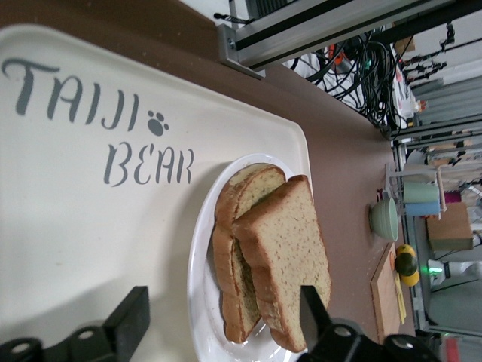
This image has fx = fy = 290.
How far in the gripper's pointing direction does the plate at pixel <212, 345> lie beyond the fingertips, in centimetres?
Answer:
The approach-axis offset between the TCP and the plate at pixel <212, 345> is 5.0 centimetres.
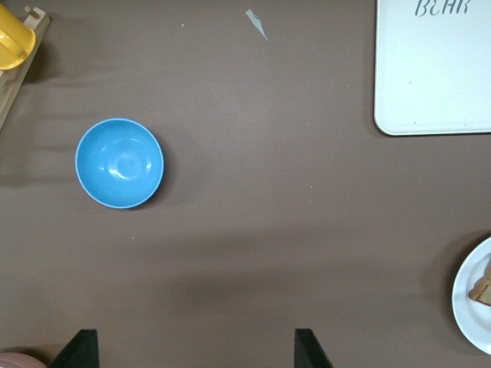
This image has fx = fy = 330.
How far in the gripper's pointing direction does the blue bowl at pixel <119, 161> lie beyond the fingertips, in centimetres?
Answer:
The approach-axis offset between the TCP and the blue bowl at pixel <119, 161> is 38.2 centimetres.
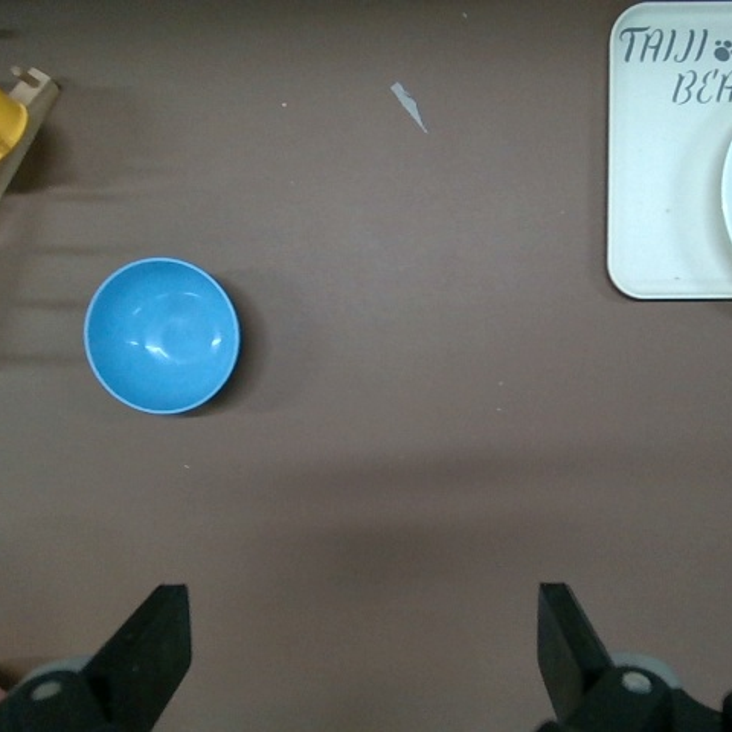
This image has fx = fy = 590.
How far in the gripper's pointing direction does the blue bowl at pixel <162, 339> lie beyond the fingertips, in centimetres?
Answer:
The approach-axis offset between the TCP and the blue bowl at pixel <162, 339> is 38.7 centimetres.
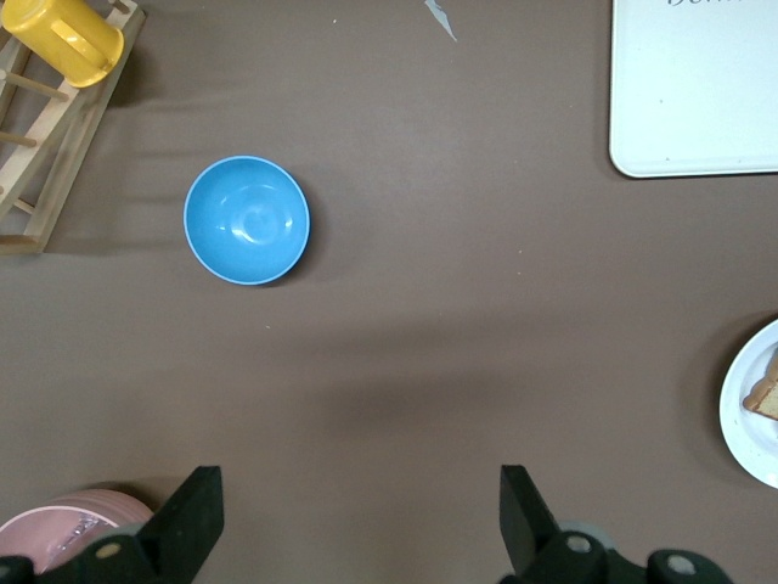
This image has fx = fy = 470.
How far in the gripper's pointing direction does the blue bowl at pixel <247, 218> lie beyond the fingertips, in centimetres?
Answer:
The approach-axis offset between the TCP and the blue bowl at pixel <247, 218> is 38.1 centimetres.
